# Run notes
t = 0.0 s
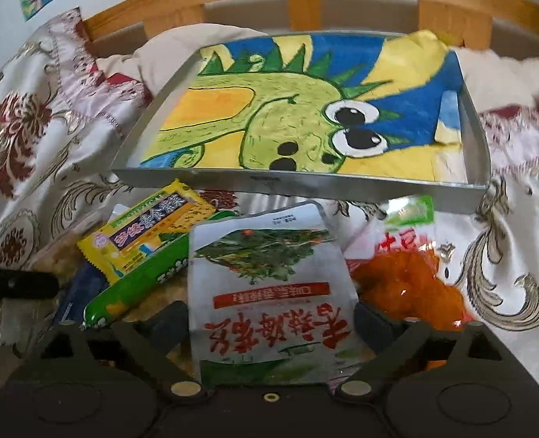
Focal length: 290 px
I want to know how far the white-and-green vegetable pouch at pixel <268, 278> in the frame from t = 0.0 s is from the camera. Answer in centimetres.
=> 15.4
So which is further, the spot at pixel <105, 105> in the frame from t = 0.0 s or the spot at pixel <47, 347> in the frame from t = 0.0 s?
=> spot at pixel <105, 105> in the frame from t = 0.0 s
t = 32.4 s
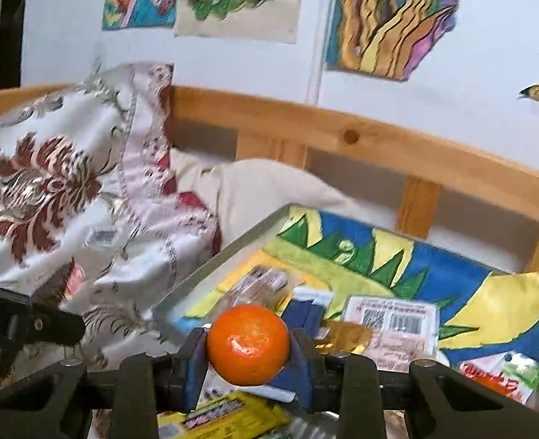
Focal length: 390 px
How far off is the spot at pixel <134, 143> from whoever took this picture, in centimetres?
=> 53.3
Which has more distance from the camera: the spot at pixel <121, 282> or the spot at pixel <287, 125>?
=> spot at pixel <287, 125>
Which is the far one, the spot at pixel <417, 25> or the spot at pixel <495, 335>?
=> spot at pixel <417, 25>
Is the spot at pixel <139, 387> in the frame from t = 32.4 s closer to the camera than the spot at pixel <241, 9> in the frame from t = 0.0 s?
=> Yes
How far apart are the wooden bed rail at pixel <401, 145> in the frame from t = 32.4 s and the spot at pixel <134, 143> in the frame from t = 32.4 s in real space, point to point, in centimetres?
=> 36.4
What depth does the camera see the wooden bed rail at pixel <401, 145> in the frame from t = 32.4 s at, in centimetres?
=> 47.1
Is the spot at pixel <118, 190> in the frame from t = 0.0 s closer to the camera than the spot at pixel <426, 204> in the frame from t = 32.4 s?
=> Yes
